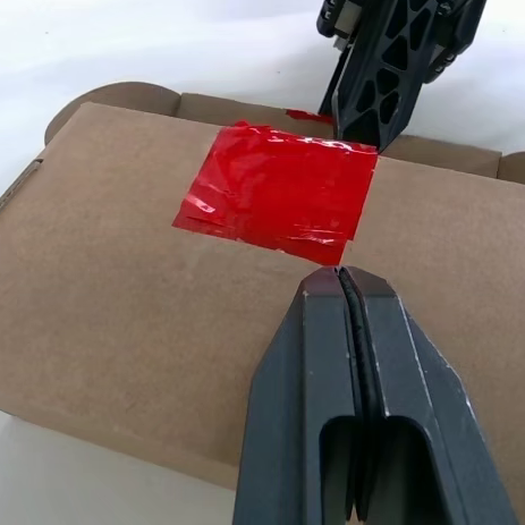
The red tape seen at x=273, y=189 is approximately 5 centimeters in width.
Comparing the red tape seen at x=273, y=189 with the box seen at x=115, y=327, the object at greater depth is the red tape.
